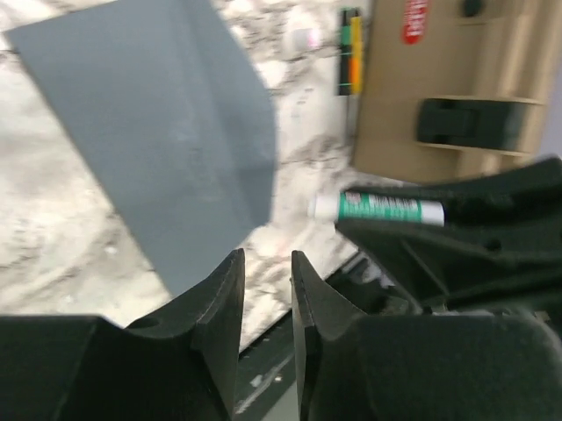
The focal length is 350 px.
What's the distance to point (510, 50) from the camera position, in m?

0.349 m

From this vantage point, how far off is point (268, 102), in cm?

33.4 cm

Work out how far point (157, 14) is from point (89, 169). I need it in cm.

11.2 cm

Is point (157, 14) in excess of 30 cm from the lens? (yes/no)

No

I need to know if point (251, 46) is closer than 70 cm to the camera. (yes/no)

Yes

